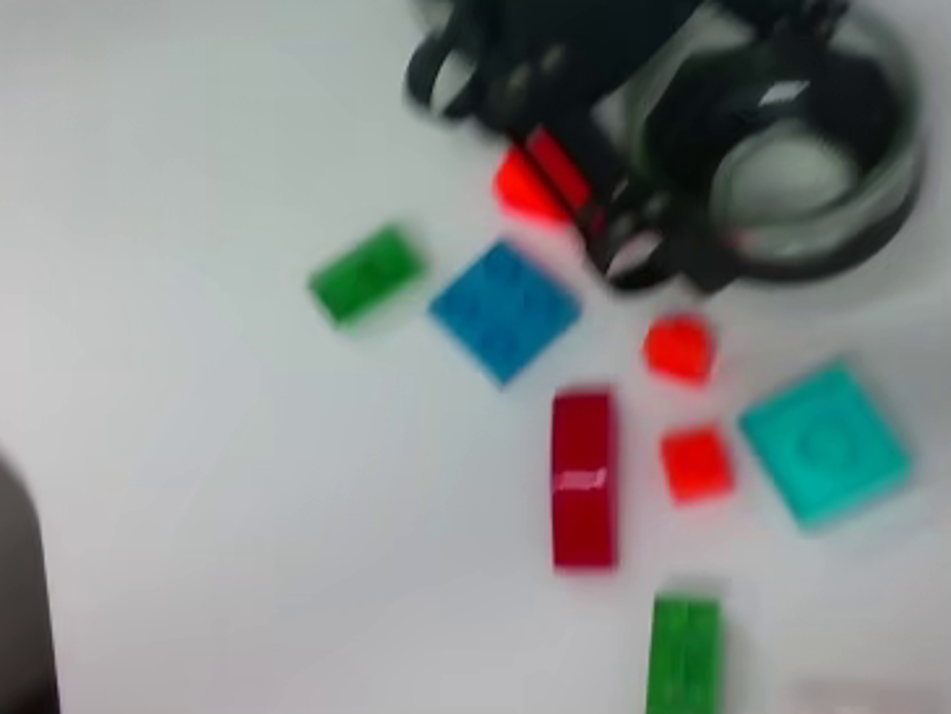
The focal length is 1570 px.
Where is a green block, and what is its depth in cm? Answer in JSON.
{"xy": [686, 644], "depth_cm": 38.5}
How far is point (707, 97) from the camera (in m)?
0.431
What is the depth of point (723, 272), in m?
0.396
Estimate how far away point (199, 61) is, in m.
0.534
